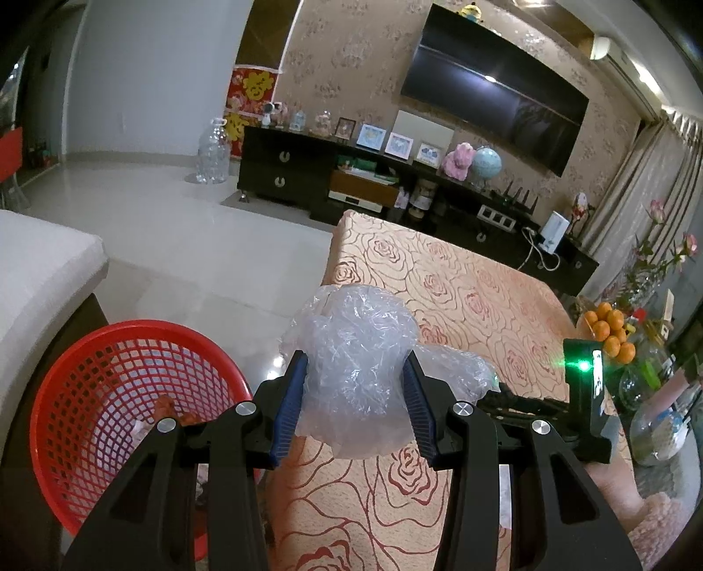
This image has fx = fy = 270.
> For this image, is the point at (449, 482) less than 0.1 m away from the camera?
No
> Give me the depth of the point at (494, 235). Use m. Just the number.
1.32
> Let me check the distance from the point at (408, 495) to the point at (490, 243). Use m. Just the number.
1.43
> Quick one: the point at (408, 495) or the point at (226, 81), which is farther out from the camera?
point at (226, 81)
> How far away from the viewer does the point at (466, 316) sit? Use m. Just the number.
0.44
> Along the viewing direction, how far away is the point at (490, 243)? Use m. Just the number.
1.35
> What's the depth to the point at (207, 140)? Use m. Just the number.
1.35
